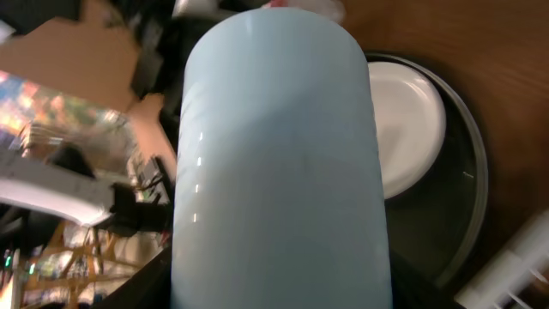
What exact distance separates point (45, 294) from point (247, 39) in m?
2.377

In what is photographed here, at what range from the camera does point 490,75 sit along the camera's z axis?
0.996ft

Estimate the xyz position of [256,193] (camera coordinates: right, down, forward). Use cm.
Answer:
(-0.4, 0.9, 6.3)

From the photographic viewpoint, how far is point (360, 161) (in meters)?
0.072

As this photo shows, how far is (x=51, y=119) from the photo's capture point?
6.982 feet

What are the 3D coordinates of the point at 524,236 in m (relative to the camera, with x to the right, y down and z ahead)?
(0.231, 0.076, 0.253)

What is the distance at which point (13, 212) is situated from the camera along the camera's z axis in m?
1.304

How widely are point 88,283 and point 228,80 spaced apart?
2398 mm

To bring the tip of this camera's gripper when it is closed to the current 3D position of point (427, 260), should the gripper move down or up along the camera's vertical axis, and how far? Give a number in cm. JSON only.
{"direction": "down", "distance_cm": 7.9}

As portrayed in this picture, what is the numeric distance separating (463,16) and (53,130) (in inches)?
104.80

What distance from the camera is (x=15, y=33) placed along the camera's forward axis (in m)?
0.211

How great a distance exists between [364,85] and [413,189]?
28.0cm

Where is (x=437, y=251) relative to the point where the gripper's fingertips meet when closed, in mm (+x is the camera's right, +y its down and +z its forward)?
(174, 68, 195)

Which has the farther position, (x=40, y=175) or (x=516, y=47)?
(x=40, y=175)

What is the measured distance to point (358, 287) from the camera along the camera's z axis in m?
0.061

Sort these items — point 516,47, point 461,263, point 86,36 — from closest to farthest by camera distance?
1. point 461,263
2. point 516,47
3. point 86,36

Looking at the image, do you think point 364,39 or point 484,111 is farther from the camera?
point 364,39

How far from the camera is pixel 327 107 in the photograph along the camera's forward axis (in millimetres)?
70

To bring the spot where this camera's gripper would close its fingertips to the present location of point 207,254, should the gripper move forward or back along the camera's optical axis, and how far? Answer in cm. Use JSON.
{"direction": "back", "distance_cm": 3.2}

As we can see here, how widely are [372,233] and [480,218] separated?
0.263 metres

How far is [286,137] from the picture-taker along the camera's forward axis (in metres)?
0.065

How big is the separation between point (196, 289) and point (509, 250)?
0.312 metres

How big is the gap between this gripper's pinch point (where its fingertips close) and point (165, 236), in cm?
53.7

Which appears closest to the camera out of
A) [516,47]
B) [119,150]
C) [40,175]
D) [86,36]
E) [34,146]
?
[516,47]

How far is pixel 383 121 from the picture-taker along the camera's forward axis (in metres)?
0.361

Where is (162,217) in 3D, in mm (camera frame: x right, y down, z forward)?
(-220, 128, 559)

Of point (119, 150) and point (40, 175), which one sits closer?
point (40, 175)
